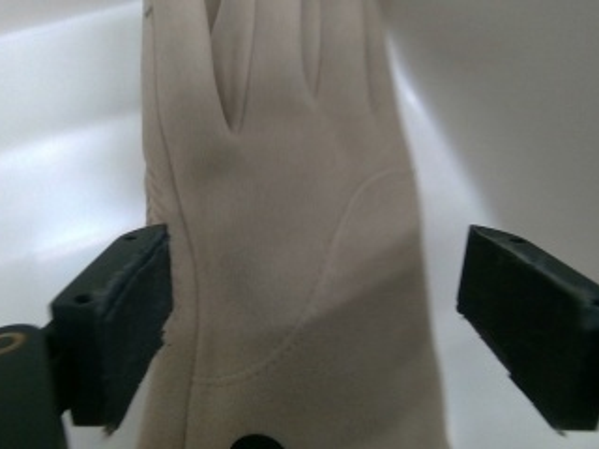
Q: Which sits further from the lens, the surface at x=373, y=167 or the surface at x=562, y=131? Format: JSON
A: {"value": "surface at x=373, y=167"}
Q: How far off is the glove seen at x=296, y=232 from the surface at x=373, y=167, in cm? Format: JSON
A: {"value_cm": 4.4}
Q: Is the camera closer to the surface at x=360, y=55 than to the glove seen at x=296, y=232? Format: JSON
A: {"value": false}
Q: the surface at x=480, y=86 or the surface at x=577, y=416 nearer to camera
Format: JSON
A: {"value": "surface at x=577, y=416"}
Q: How far is it from the surface at x=523, y=429 over to the surface at x=480, y=86, in cm? Format: JSON
A: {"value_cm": 12.5}
